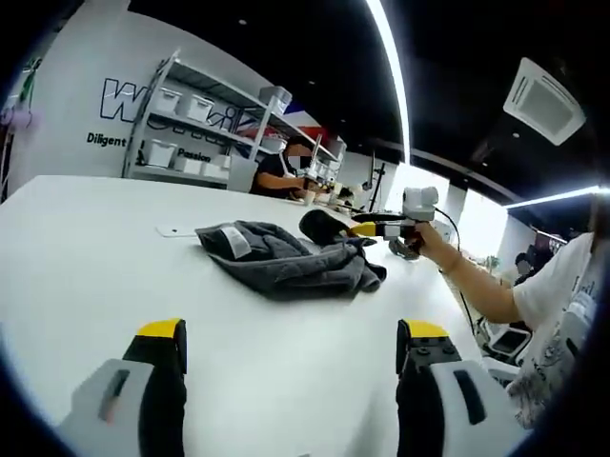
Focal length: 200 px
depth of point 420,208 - 13.6 inches
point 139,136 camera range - 48.4 inches
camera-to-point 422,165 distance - 199.9 inches
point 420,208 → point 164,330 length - 16.7 inches
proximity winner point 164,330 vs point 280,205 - point 164,330
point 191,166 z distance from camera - 75.5 inches
